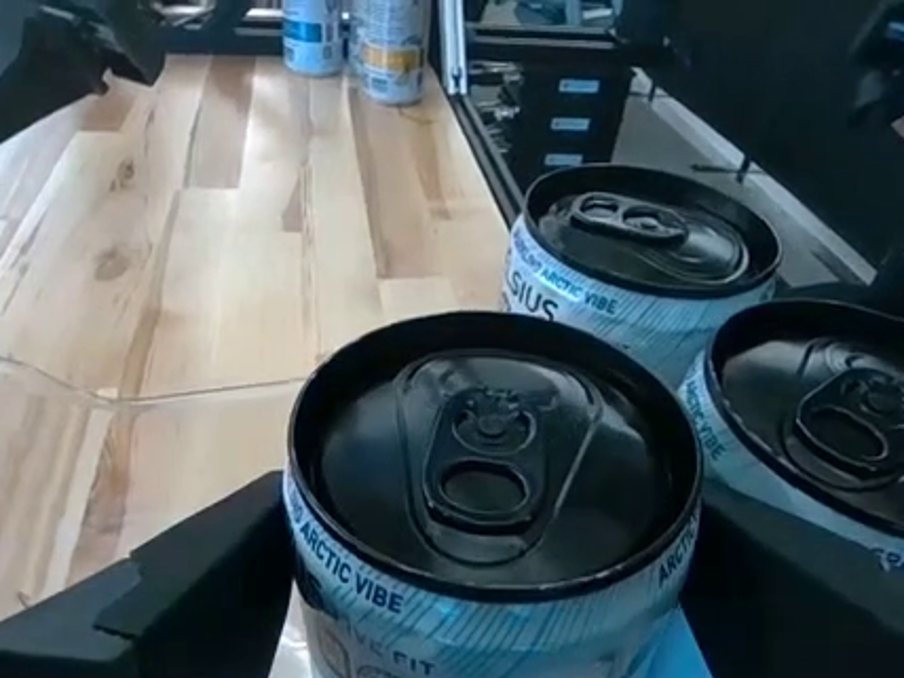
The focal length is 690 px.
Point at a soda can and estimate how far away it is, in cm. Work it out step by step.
Pixel: (313, 43)
Endpoints: (284, 38), (341, 38)
Apparent span = 341 - 284 = 57 px
True span: about 5.5 cm
Depth = focal length * true span / apparent span = 690 * 5.5 / 57 = 66.6 cm
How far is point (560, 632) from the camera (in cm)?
7.5
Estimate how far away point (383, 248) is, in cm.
44.2
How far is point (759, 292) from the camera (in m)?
0.14
